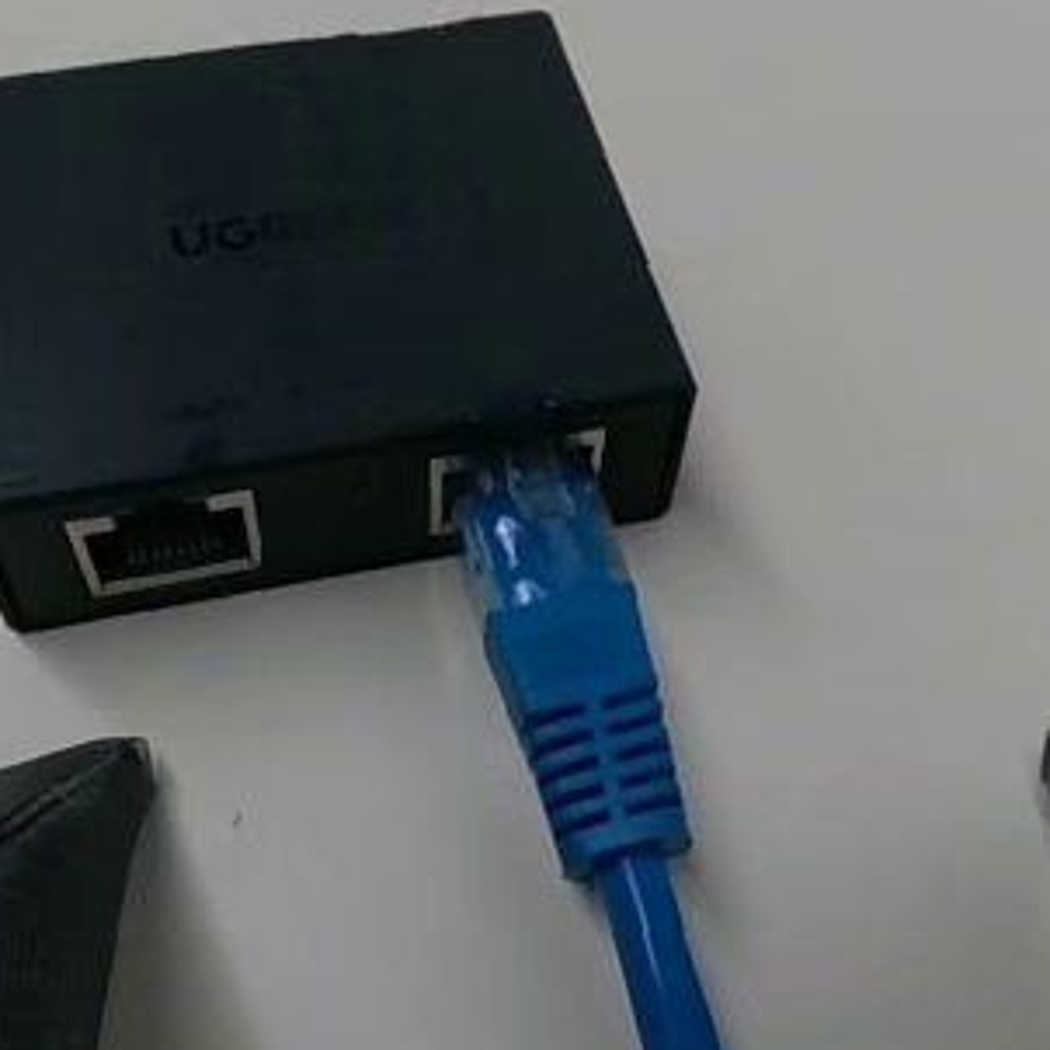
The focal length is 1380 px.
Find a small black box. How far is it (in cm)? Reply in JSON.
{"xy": [255, 286], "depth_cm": 10.7}
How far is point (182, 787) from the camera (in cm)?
10.7
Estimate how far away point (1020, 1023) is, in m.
0.099
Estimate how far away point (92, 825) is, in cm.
8.6
